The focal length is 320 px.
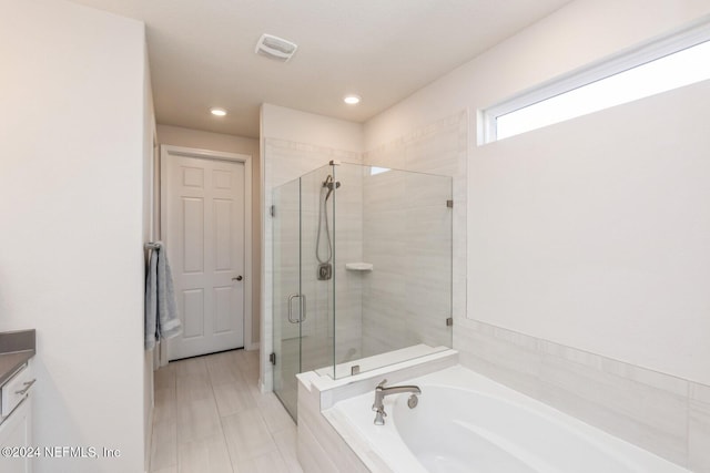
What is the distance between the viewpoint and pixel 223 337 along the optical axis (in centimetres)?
378

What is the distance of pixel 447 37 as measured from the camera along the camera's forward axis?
190 cm

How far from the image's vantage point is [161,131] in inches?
134

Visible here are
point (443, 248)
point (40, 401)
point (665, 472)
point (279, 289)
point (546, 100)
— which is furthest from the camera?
point (279, 289)

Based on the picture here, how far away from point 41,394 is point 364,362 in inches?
64.8

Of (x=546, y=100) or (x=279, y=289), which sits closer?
(x=546, y=100)

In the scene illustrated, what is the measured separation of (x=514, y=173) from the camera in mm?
1875

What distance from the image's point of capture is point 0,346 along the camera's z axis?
4.66 feet

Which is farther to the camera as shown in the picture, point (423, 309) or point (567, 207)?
point (423, 309)

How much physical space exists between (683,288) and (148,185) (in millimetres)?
2816

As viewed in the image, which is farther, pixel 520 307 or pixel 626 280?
pixel 520 307

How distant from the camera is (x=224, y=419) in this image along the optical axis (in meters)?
2.43

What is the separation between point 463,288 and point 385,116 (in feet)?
5.71

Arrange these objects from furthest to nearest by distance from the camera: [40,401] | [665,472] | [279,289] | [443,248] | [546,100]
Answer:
[279,289] > [443,248] > [546,100] > [40,401] > [665,472]

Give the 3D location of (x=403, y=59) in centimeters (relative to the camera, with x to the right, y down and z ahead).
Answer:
(32, -118, 215)

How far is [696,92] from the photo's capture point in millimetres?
1234

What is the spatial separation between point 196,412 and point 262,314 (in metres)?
0.87

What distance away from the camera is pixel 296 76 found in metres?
2.37

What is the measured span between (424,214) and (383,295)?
739 mm

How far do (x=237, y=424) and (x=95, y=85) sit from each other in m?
2.31

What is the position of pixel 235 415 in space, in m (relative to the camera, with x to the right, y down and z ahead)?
(-0.92, 1.38, 2.47)

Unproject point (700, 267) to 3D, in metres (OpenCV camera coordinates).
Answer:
(1.32, 0.12, 1.23)

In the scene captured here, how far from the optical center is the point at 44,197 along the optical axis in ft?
4.99
